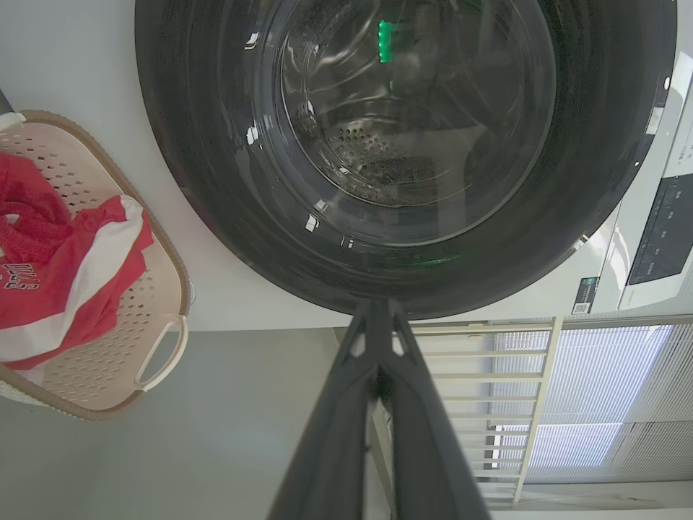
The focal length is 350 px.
**What distance separates point column 182, row 422 from the camera?**
27.5 in

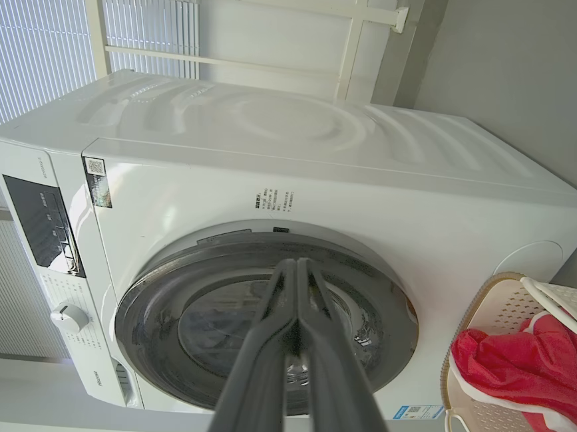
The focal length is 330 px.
**What distance separates point column 426, row 373 from the camera?**
23.3 in

